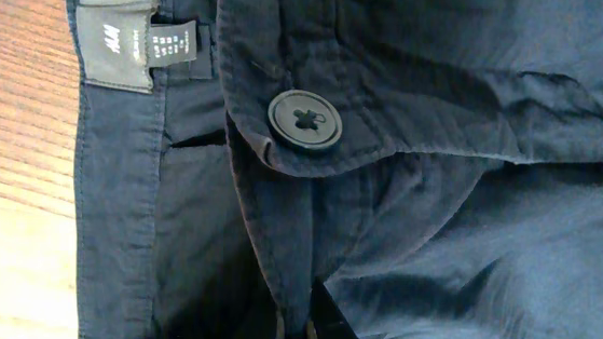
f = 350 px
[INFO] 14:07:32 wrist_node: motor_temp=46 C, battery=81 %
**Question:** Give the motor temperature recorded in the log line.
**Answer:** The motor temperature is 46 C.

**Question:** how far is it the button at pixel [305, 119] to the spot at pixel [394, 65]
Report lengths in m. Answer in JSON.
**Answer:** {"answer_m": 0.054}

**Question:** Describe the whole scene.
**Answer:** A dark navy piece of clothing lies crumpled on a light brown wooden surface, which shows along the left side. A round, dark button is fastened on a flap of the fabric near the middle, and an H&M label with a small size tag is sewn in at the upper left. A small dark shape pokes in at the bottom edge, in front of the cloth.

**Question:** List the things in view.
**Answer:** Navy garment, round button, H&M label, size tag, wooden surface

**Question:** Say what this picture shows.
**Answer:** A close-up of a dark navy garment with a round button and an H&M label, lying on a wooden surface.

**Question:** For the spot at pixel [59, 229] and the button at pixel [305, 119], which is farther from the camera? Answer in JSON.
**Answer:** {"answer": "spot at pixel [59, 229]"}

